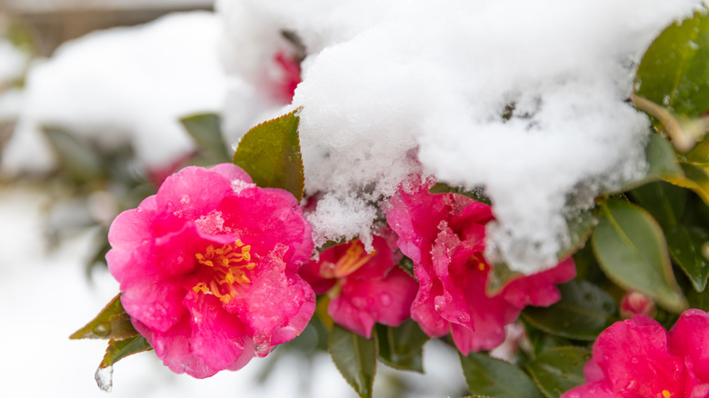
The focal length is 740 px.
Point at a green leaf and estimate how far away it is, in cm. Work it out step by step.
Location: (635, 253)
Endpoints: (602, 203), (677, 312)
Size in the image = √((677 − 602)² + (312 − 203)²) = 132 px
Real size ≈ 3.9 cm
Depth = focal length × real size / size in the image = 740 × 3.9 / 132 = 21.9 cm
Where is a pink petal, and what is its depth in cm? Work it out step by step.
Location: (274, 300)
Endpoints: (271, 343), (277, 245)
Size in the image = √((277 − 271)² + (343 − 245)²) = 98 px
Real size ≈ 3.3 cm
Depth = focal length × real size / size in the image = 740 × 3.3 / 98 = 24.9 cm
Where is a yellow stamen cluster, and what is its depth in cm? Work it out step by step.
Location: (225, 269)
Endpoints: (208, 293), (243, 243)
Size in the image = √((243 − 208)² + (293 − 243)²) = 61 px
Real size ≈ 2.1 cm
Depth = focal length × real size / size in the image = 740 × 2.1 / 61 = 25.5 cm
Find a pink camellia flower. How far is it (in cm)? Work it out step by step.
Location: (214, 269)
Endpoints: (177, 173), (246, 362)
Size in the image = √((246 − 177)² + (362 − 173)²) = 201 px
Real size ≈ 6.7 cm
Depth = focal length × real size / size in the image = 740 × 6.7 / 201 = 24.7 cm
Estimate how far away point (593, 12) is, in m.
0.236
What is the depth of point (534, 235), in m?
0.216
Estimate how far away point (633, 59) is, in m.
0.244
